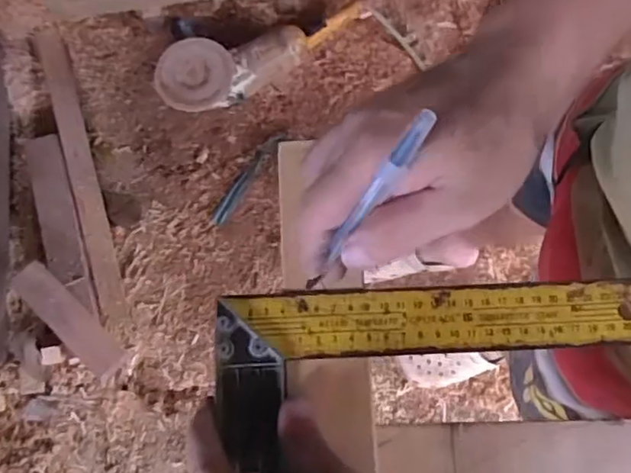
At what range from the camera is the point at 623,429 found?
39.7cm

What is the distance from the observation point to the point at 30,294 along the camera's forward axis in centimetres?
120.0

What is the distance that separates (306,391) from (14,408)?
1.142 meters

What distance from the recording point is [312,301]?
0.356 meters

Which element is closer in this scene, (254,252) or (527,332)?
(527,332)

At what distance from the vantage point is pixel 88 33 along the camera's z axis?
55.61 inches

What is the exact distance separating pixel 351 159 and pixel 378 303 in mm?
108

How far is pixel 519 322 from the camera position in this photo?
348 mm

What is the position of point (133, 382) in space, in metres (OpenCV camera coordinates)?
(-0.391, 0.313, 1.268)

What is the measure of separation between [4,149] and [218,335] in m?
1.253

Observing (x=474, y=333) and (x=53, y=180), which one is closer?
(x=474, y=333)

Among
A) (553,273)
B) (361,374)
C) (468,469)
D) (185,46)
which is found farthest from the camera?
(185,46)

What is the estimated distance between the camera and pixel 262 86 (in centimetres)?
140.2

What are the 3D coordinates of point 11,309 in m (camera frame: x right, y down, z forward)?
(-0.662, 0.158, 1.285)

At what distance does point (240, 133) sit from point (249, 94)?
3.76 inches

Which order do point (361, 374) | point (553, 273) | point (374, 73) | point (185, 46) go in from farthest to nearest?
point (374, 73) → point (185, 46) → point (553, 273) → point (361, 374)

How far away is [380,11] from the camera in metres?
1.429

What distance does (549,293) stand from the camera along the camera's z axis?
0.352 m

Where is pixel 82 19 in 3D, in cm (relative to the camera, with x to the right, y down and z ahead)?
(-54.4, -50.6, 137.8)

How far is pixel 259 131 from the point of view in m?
1.397

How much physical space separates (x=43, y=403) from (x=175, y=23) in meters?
0.908
